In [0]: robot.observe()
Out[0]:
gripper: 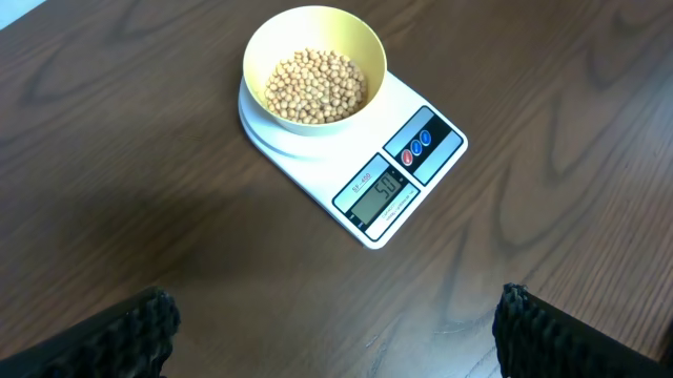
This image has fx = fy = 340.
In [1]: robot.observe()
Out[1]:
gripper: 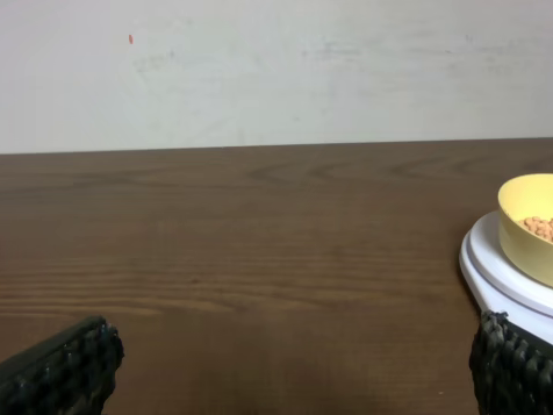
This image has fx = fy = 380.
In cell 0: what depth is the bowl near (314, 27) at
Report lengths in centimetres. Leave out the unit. 31.5
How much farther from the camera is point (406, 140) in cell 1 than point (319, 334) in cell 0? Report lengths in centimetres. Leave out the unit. 31.8
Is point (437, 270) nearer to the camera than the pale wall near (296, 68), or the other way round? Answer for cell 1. point (437, 270)
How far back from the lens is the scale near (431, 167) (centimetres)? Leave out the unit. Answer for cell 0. 32.9
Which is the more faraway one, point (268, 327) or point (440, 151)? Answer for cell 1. point (440, 151)
